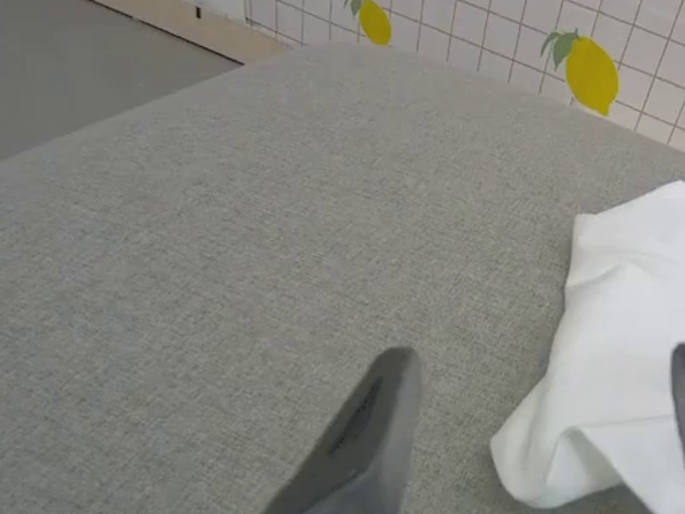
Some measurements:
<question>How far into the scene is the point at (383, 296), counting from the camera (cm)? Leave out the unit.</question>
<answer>25.3</answer>
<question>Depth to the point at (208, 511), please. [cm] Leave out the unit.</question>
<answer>18.1</answer>
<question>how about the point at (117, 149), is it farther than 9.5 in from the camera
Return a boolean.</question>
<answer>True</answer>
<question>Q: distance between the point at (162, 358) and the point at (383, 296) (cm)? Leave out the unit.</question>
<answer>7.7</answer>
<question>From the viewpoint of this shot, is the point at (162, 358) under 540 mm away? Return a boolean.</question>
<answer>True</answer>
